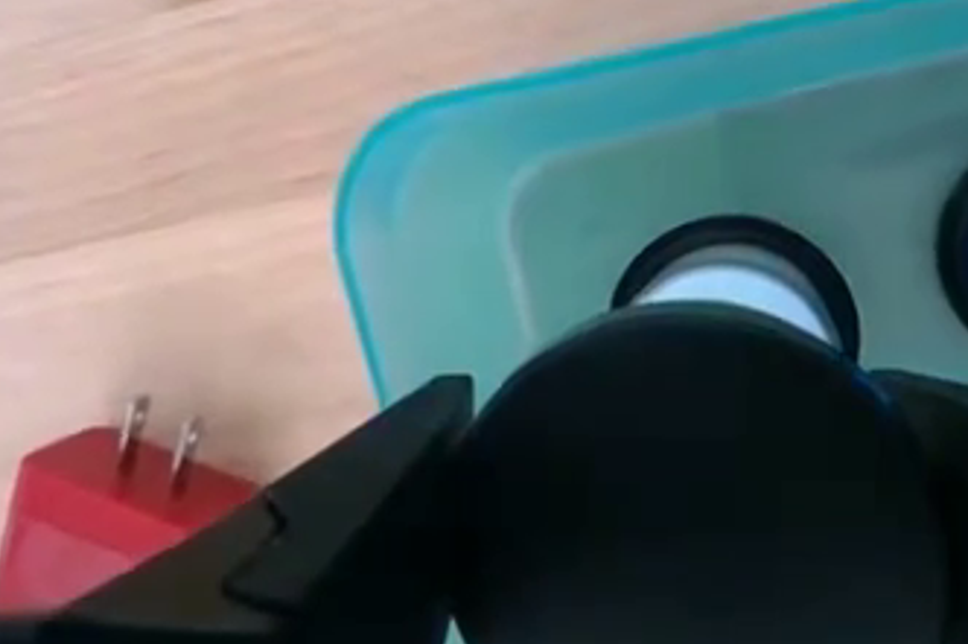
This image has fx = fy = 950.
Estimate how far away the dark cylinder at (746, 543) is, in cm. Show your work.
True span ≈ 4.3 cm
Opposite edges: (459, 543), (940, 543)
Span in the image = 940 − 459 = 481 px
Depth = focal length × true span / span in the image = 950 × 4.3 / 481 = 8.5 cm
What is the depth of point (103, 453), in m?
0.209
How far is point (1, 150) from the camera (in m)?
0.218
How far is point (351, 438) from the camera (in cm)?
8.6
